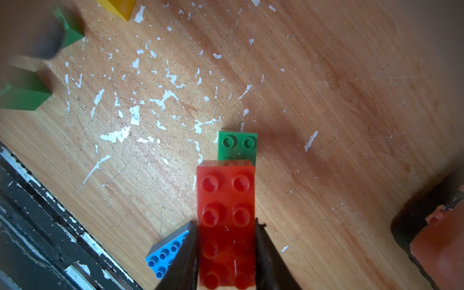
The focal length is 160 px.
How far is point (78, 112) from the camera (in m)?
0.20
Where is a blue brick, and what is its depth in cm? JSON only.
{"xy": [163, 252], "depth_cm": 19.3}
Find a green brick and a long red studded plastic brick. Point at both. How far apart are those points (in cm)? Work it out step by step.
Green brick: pixel (237, 144), depth ≈ 12.5 cm
Long red studded plastic brick: pixel (224, 178), depth ≈ 8.4 cm
Gap across the image ≈ 1.8 cm
Depth gap = 12.5 − 8.4 = 4.1 cm
Total distance = √(gap across the image² + depth gap²) = √(1.8² + 4.1²) = 4.5 cm
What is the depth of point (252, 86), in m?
0.20
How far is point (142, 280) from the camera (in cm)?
21.9
